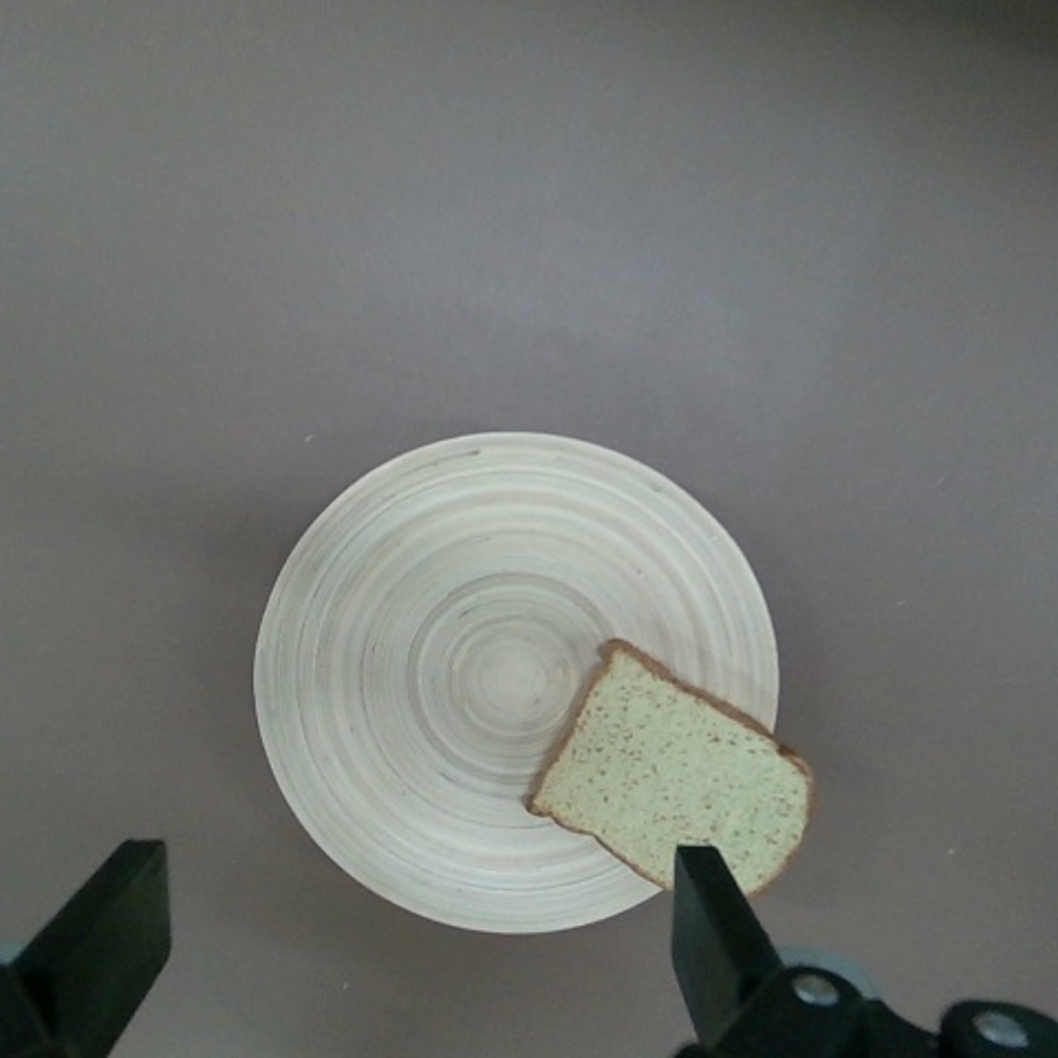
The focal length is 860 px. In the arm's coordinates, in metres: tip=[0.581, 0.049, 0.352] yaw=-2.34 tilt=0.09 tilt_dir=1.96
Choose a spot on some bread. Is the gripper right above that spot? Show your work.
Bread: pixel (675, 772)
Where the gripper would land: (482, 545)
Error right in the picture ≈ 0.108 m
Error up in the picture ≈ -0.127 m
Picture right, in the arm's axes = (cos(yaw), sin(yaw)) = (cos(-2.34), sin(-2.34)) = (-0.696, -0.718)
Picture up, in the arm's axes = (-sin(yaw), cos(yaw)) = (0.718, -0.696)
Move = error right × picture right + error up × picture up = 0.108 × (-0.696, -0.718) + (-0.127) × (0.718, -0.696) = (-0.166, 0.011) m
New position = tip + move = (0.581, 0.049) + (-0.166, 0.011) = (0.415, 0.060) m
Distance to move = √((-0.166)² + 0.011²) = 0.166 m
Lined up (within 0.02 m)? 0.166 ≥ 0.02, so no
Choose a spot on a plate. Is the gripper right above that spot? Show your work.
Plate: pixel (430, 664)
Where the gripper would land: (482, 545)
Error right in the picture ≈ -0.033 m
Error up in the picture ≈ -0.074 m
Picture right, in the arm's axes = (cos(yaw), sin(yaw)) = (cos(-2.34), sin(-2.34)) = (-0.696, -0.718)
Picture up, in the arm's axes = (-sin(yaw), cos(yaw)) = (0.718, -0.696)
Move = error right × picture right + error up × picture up = -0.033 × (-0.696, -0.718) + (-0.074) × (0.718, -0.696) = (-0.030, 0.075) m
New position = tip + move = (0.581, 0.049) + (-0.030, 0.075) = (0.551, 0.124) m
Distance to move = √((-0.030)² + 0.075²) = 0.081 m
Lined up (within 0.02 m)? 0.081 ≥ 0.02, so no
